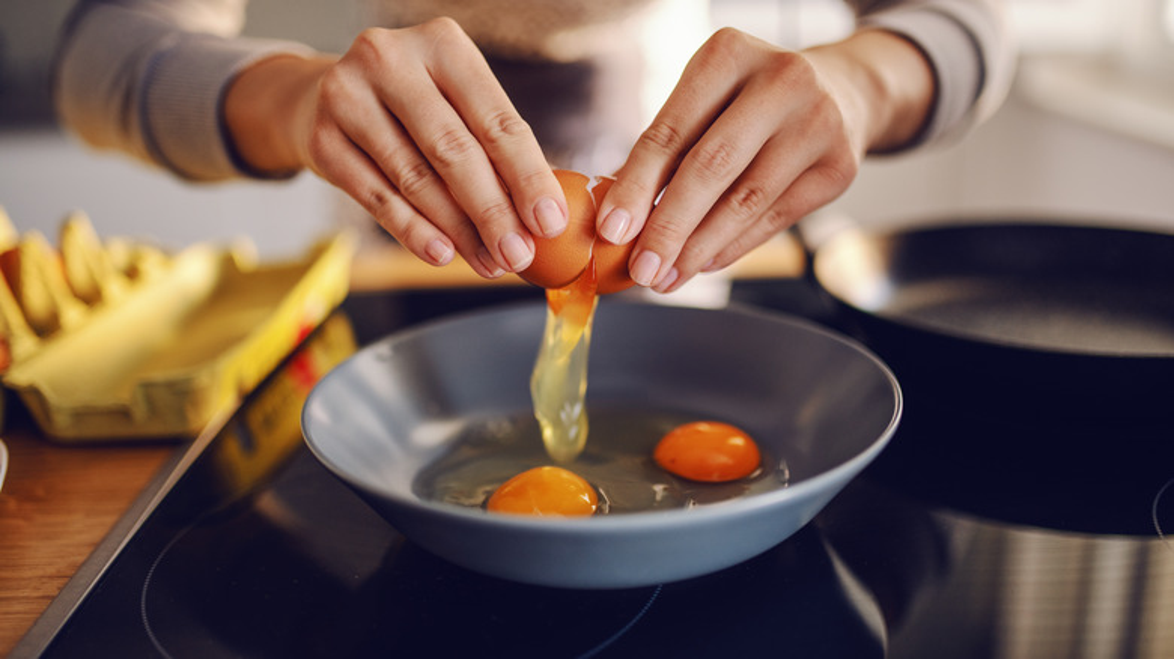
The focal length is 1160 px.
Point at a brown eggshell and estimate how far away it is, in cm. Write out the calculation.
Pixel: (568, 242)
Edge pixels: (548, 288), (586, 176)
Size in the image = √((586 - 548)² + (288 - 176)²) = 118 px
Physical size ≈ 4.3 cm
Distance = focal length · physical size / size in the image = 1160 · 4.3 / 118 = 42.3 cm
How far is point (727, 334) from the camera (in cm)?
49.6
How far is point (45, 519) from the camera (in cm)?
42.4
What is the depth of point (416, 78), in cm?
41.4
